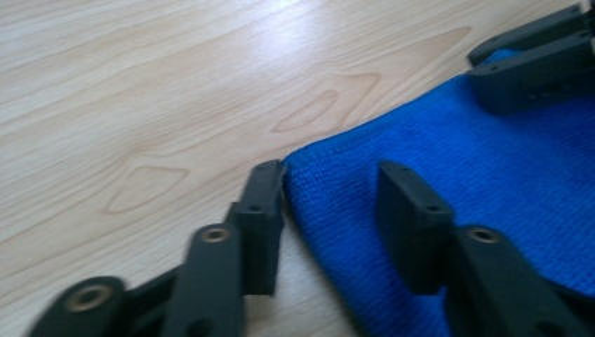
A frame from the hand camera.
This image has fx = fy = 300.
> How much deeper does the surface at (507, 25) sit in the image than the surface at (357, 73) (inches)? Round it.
1 in
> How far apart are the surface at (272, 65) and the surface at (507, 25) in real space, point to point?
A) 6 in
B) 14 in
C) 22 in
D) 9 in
A
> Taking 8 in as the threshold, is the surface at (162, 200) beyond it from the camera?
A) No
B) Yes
A
